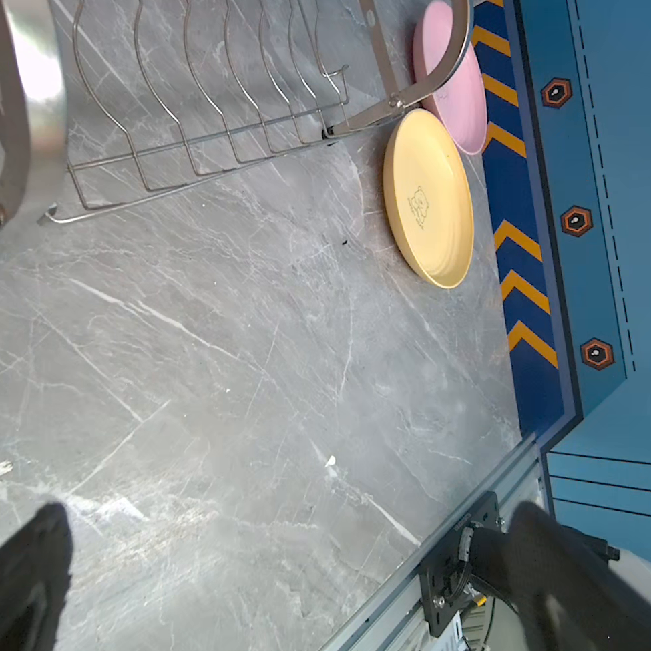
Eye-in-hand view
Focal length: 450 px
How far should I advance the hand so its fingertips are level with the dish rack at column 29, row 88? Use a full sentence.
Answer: Projected onto the approach axis, the distance from the fingertips to the dish rack at column 29, row 88 comes to 5.5 centimeters.
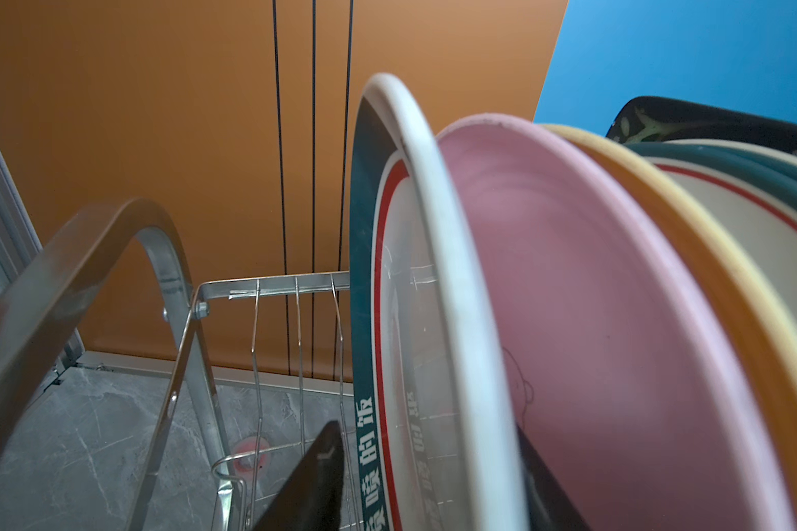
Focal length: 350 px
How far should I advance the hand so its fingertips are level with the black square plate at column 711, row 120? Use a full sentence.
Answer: Projected onto the approach axis, the distance from the fingertips to the black square plate at column 711, row 120 comes to 11.0 centimeters.
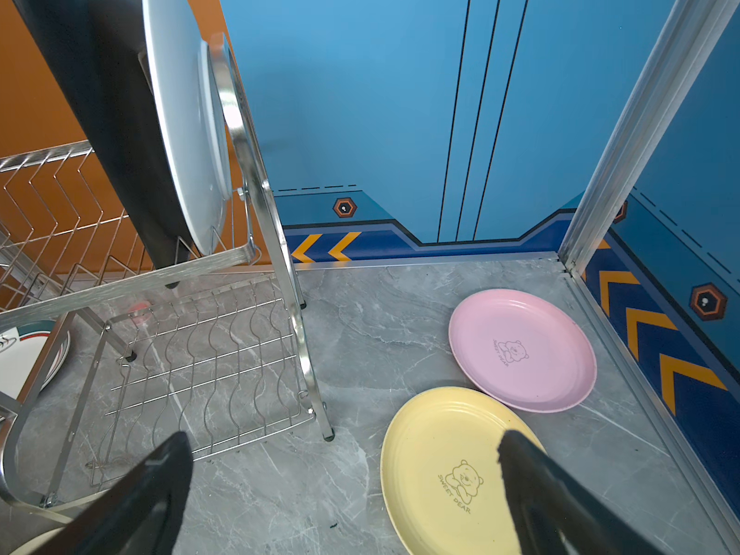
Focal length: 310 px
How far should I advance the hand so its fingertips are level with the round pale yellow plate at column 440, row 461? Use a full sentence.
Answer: Projected onto the approach axis, the distance from the fingertips to the round pale yellow plate at column 440, row 461 comes to 18.7 centimeters.
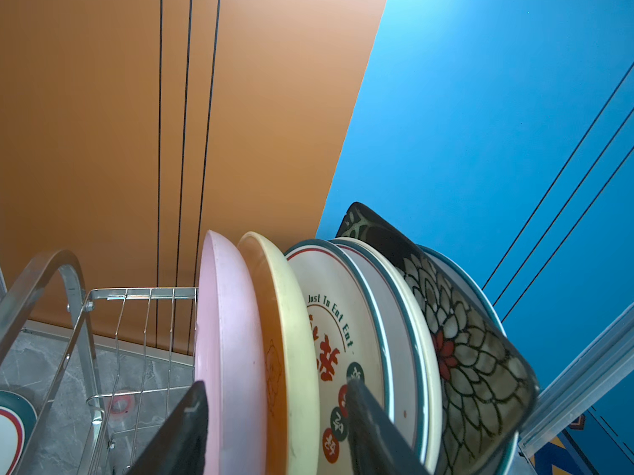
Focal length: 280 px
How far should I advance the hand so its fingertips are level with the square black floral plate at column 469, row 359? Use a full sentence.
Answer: Projected onto the approach axis, the distance from the fingertips to the square black floral plate at column 469, row 359 comes to 5.7 centimeters.
